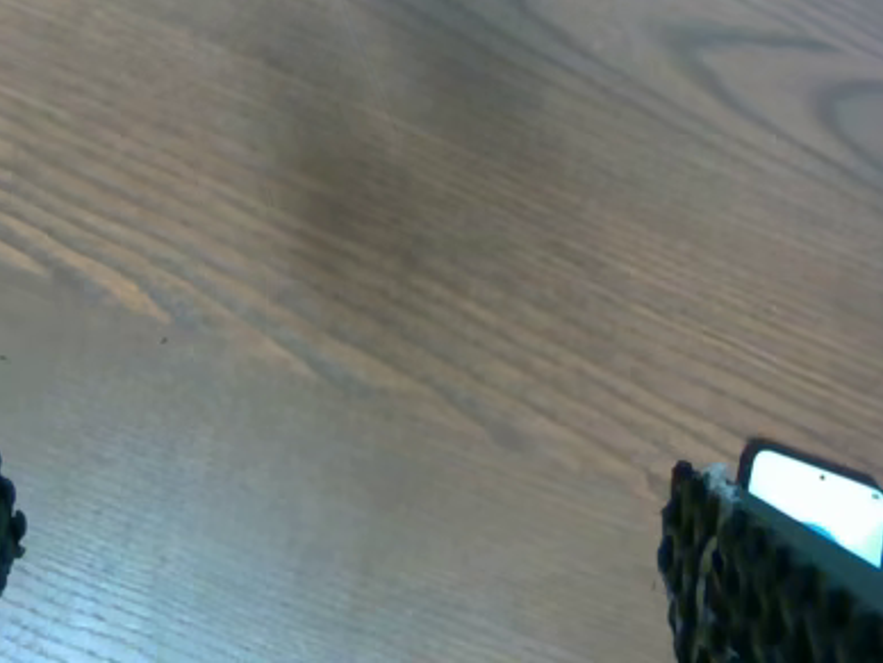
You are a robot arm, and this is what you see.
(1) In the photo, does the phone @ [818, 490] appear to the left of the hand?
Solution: nope
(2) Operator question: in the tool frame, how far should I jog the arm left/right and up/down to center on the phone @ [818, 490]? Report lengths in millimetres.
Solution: right by 230 / down by 188
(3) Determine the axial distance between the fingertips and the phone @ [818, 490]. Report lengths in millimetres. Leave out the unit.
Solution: 199
